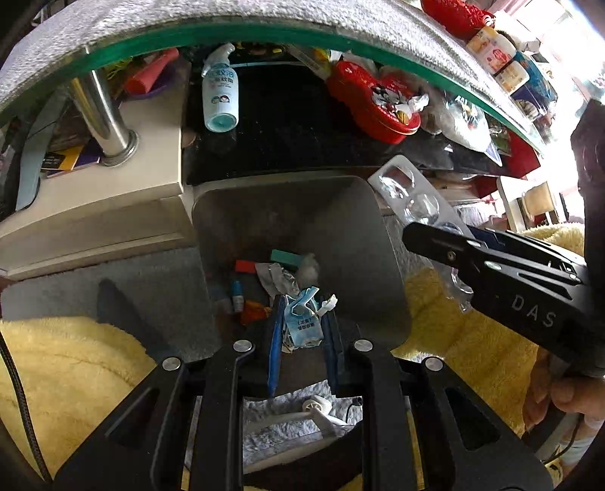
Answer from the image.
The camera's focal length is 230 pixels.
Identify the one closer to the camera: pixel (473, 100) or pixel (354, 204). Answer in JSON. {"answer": "pixel (473, 100)"}
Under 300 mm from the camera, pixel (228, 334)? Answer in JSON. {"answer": true}
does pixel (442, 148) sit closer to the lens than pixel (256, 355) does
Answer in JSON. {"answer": false}
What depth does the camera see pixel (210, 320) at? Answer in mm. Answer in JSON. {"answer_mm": 373}
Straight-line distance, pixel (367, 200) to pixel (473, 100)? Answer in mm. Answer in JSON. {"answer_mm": 160}
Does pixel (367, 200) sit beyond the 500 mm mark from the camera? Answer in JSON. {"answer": false}
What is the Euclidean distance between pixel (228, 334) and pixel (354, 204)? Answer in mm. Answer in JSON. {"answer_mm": 179}
